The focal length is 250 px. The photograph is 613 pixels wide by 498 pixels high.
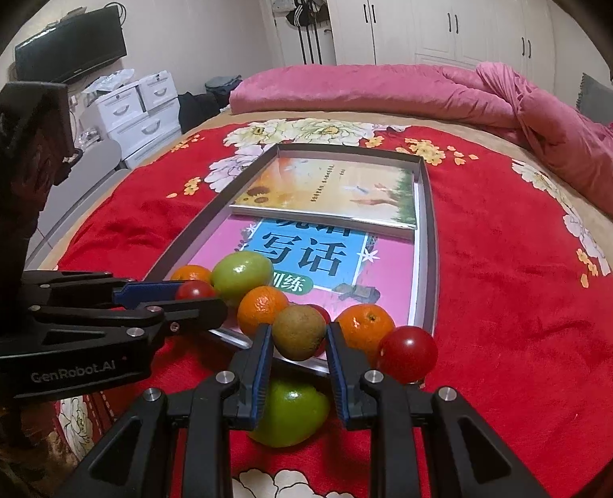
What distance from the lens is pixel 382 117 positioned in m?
0.547

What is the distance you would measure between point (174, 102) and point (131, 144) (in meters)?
0.419

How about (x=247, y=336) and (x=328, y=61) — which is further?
(x=328, y=61)

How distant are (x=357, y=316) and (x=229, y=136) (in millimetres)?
489

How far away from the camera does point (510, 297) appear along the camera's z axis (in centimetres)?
15.6

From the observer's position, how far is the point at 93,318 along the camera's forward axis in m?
0.065

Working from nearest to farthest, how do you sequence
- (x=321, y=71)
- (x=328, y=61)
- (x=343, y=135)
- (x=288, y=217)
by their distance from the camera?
1. (x=288, y=217)
2. (x=343, y=135)
3. (x=321, y=71)
4. (x=328, y=61)

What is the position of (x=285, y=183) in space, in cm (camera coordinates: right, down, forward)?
(-2.6, -8.4, 30.4)

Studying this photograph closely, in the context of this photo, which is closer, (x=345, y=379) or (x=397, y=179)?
(x=345, y=379)

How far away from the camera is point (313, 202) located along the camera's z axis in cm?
26.1

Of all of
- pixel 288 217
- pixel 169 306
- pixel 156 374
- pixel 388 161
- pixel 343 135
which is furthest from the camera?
pixel 343 135

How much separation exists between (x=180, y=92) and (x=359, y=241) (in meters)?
2.207

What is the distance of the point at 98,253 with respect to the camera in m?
0.268

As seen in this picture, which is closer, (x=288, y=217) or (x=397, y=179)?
(x=288, y=217)

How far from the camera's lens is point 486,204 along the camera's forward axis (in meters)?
0.240

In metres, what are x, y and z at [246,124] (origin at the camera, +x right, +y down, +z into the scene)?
(-0.141, -0.301, 0.521)

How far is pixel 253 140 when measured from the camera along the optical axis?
0.437 m

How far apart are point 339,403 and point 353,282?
5.03 inches

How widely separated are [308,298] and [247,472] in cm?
13.6

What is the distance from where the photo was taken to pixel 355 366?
8.4 cm

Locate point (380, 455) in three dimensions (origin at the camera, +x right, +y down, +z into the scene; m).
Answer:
(0.019, 0.051, 0.043)

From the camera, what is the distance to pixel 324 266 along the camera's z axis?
209mm

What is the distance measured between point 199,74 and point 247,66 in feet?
2.575
